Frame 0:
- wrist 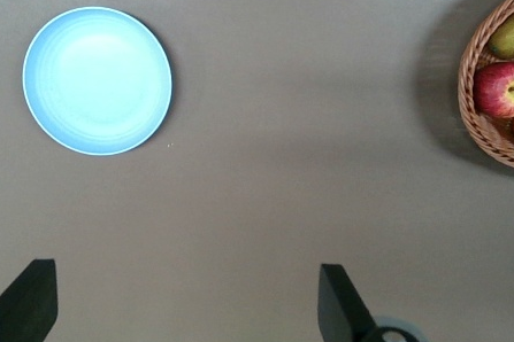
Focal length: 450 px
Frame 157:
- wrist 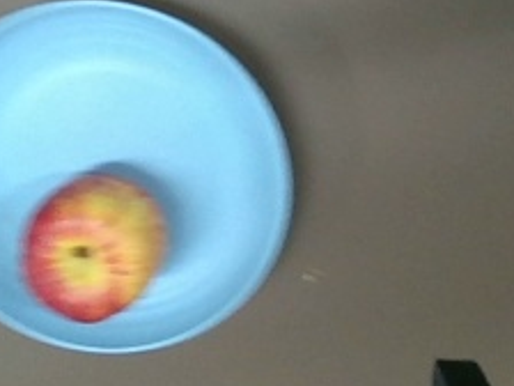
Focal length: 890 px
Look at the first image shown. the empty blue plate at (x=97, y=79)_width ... 20 centimetres.
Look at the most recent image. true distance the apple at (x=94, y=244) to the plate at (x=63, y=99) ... 8 centimetres.
